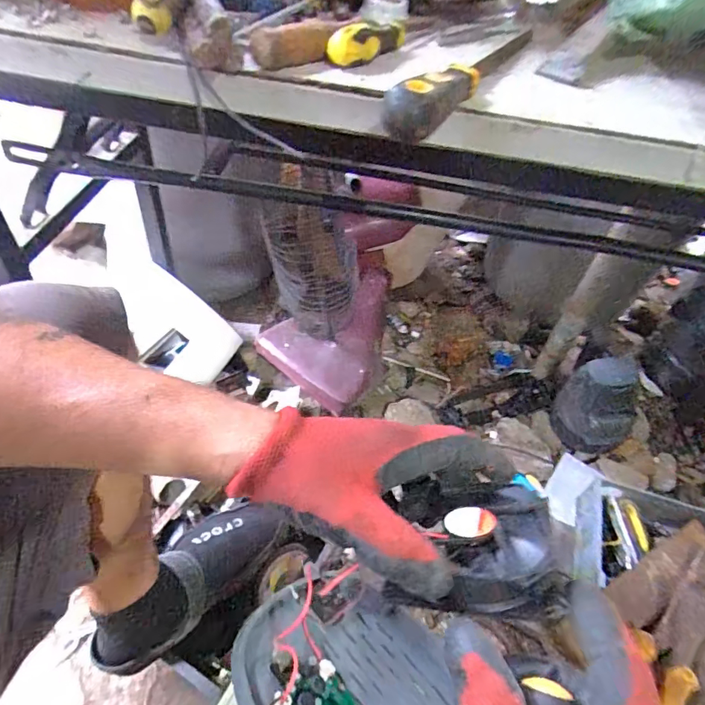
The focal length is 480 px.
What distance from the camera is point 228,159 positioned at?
42.7 cm

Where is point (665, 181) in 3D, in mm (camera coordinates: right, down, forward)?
(221, -121, 338)

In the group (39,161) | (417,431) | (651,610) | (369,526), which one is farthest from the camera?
(39,161)

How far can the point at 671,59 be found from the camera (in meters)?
0.47

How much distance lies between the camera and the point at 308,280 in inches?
44.01

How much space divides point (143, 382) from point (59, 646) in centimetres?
64.8

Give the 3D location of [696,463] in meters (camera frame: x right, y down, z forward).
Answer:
(0.736, 0.237, 1.022)

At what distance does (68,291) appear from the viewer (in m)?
0.38

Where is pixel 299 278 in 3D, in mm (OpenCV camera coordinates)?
(-124, -171, 1109)

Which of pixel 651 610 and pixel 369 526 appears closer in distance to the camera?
pixel 369 526

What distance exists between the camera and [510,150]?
0.34m

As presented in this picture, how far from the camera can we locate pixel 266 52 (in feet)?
1.04

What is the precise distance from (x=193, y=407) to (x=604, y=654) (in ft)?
0.77

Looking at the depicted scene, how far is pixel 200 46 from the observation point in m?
0.31

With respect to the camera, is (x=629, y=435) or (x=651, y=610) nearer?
(x=651, y=610)

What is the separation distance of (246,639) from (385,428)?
18.4cm

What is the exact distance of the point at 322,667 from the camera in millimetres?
323

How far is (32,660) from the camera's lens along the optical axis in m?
0.67

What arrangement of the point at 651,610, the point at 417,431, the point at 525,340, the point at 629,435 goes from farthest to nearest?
the point at 525,340
the point at 629,435
the point at 651,610
the point at 417,431

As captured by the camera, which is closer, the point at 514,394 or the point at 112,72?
the point at 112,72

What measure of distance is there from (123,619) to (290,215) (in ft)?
2.29

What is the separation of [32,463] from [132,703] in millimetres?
573

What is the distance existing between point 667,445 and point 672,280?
0.61 meters
